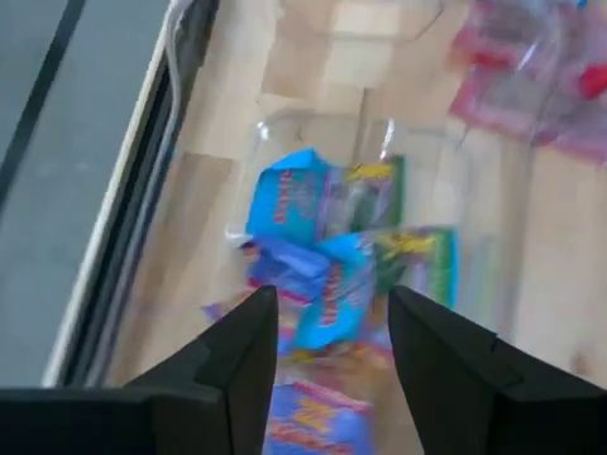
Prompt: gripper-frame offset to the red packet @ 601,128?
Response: It's 170mm right, 31mm up and 152mm forward.

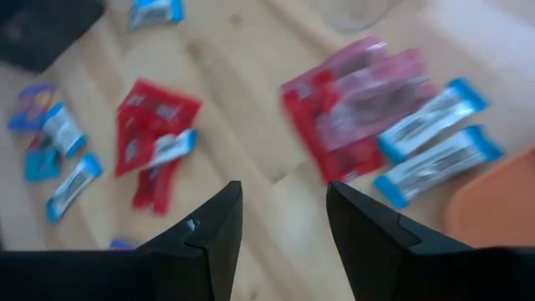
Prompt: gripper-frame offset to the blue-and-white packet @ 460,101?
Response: It's 153mm right, 13mm up and 132mm forward.

